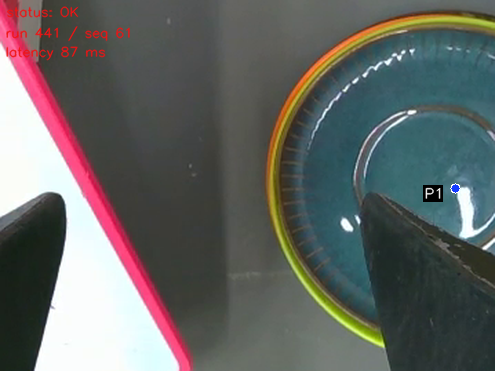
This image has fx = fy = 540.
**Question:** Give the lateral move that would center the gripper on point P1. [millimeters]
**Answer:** 110 mm right.

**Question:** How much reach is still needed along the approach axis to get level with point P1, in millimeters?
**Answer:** 59 mm.

